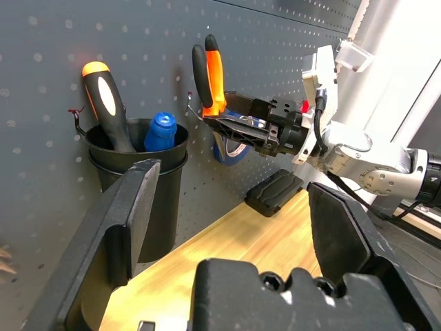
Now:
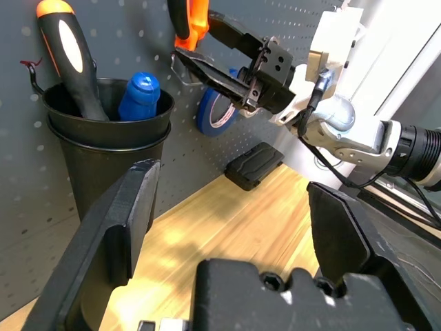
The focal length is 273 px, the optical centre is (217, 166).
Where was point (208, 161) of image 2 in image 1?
[228, 188]
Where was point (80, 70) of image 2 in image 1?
[113, 113]
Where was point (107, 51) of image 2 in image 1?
[135, 96]
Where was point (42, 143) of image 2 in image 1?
[81, 175]
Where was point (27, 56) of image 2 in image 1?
[73, 105]
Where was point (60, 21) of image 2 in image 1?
[99, 77]
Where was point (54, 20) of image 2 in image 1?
[94, 77]
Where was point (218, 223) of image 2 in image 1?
[240, 249]
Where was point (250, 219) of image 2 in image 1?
[272, 245]
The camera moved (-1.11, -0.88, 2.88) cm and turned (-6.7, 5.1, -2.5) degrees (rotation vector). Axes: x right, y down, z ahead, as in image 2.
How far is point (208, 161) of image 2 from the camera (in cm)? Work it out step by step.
Match in image 1: (228, 188)
Lens distortion: small
Without the rotation = (228, 188) rotated by (6.7, -5.1, 2.5) degrees = (203, 156)
Shift in x = 203 - 208 = -5 px, too small to triangulate
Depth: about 53.3 cm
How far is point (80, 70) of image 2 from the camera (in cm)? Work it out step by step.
Match in image 1: (113, 113)
Lens distortion: small
Without the rotation = (113, 113) rotated by (6.7, -5.1, 2.5) degrees = (84, 71)
Shift in x = 84 - 80 = 4 px, too small to triangulate
Depth: about 19.1 cm
